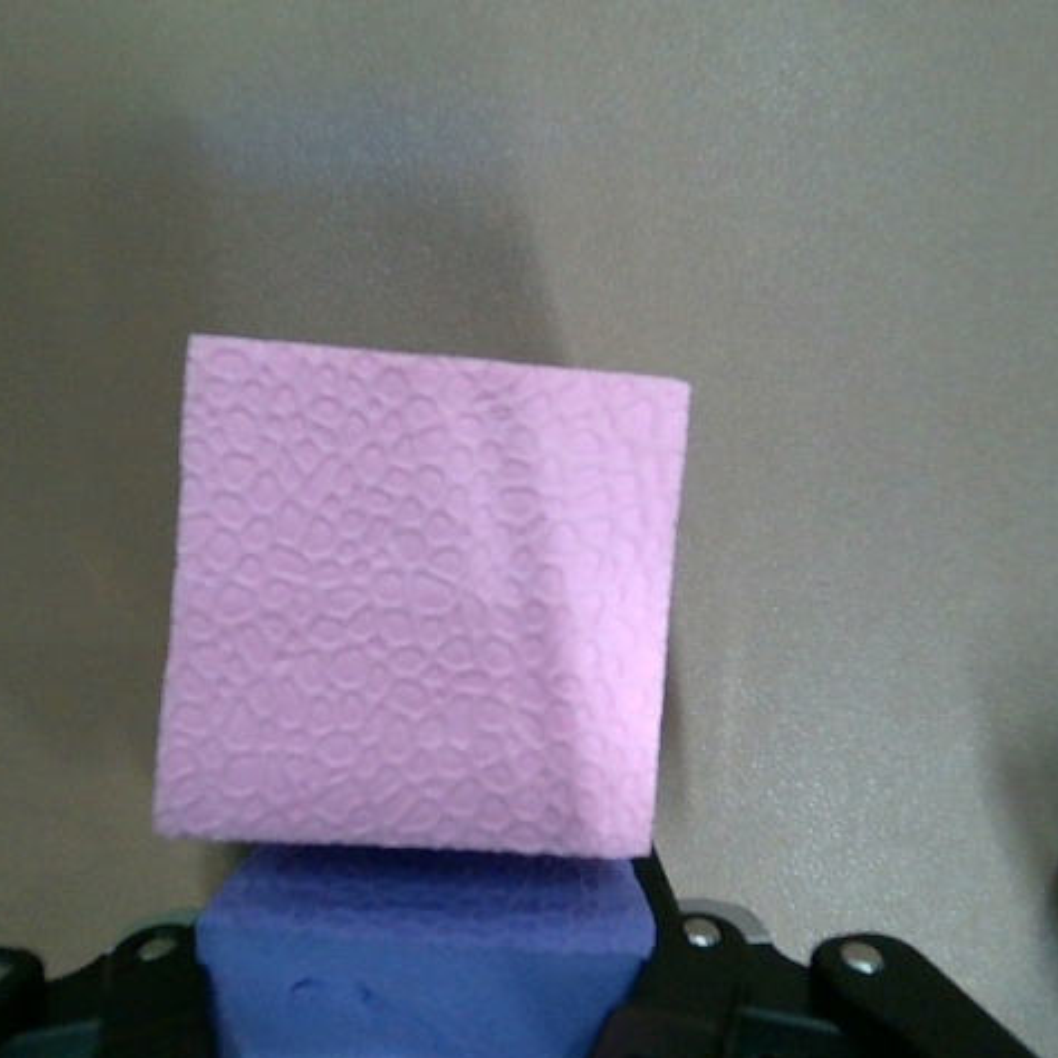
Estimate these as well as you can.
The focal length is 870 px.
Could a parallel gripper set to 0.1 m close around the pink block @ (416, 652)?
Yes.

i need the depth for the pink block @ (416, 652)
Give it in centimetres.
9.8

